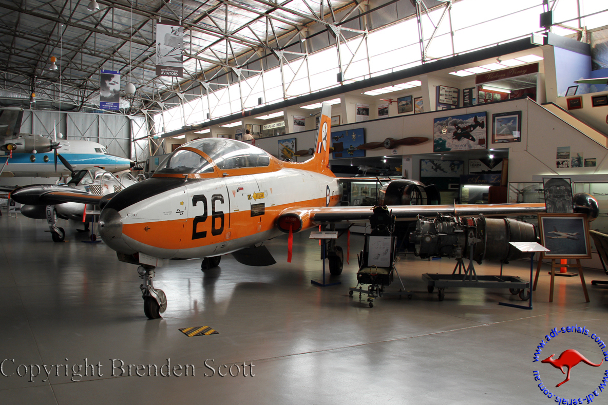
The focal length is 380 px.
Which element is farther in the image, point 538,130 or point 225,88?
point 225,88

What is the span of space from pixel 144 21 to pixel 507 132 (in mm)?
19504

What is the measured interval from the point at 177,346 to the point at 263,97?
21.5m

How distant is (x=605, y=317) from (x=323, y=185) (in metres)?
5.63

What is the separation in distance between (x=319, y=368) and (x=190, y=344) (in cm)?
150

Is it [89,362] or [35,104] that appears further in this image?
[35,104]

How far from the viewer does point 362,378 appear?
3.41 metres

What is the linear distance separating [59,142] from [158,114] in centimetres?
1902

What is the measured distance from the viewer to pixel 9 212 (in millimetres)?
24381

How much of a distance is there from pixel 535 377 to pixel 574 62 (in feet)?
36.3

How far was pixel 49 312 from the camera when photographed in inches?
206

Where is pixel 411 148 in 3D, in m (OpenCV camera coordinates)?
(3.79, -1.93, 13.49)

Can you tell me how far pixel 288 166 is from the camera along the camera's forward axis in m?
7.87

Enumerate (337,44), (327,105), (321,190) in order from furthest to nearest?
(337,44) → (327,105) → (321,190)

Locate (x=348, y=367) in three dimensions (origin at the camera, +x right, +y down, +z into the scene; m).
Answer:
(0.43, 1.57, 3.63)

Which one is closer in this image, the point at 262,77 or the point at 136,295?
the point at 136,295

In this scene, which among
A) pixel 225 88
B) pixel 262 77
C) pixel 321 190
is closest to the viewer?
pixel 321 190

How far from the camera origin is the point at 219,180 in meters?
5.51

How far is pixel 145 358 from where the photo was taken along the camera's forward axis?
378cm

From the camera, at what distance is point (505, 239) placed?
616 cm

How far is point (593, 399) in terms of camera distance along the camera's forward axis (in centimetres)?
312

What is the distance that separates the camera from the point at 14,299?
5788 millimetres

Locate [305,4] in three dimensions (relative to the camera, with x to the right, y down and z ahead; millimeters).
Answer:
(82, -8970, 17275)
